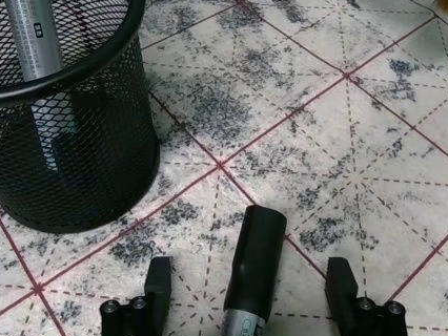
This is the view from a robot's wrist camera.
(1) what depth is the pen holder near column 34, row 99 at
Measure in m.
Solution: The depth is 0.117 metres.
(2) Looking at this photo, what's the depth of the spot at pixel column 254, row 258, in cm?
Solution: 17.1 centimetres, roughly.
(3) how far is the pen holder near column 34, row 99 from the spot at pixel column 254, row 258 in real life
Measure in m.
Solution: I'd say 0.103 metres.
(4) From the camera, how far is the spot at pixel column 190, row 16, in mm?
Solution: Somewhere near 275 millimetres.
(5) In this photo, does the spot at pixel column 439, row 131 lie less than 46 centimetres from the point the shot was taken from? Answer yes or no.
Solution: Yes
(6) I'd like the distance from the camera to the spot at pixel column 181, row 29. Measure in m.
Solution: Looks like 0.268 metres.
